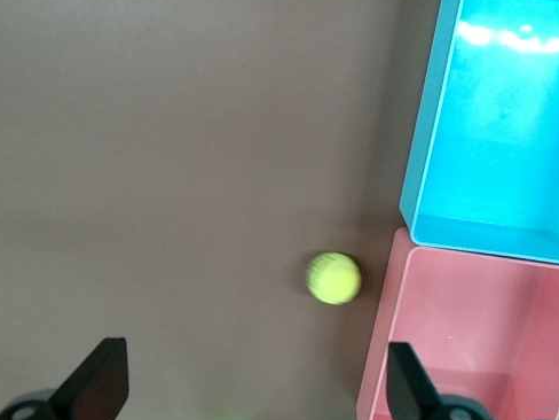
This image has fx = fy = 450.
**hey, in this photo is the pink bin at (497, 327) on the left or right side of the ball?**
right

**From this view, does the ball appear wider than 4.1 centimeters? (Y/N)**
Y.

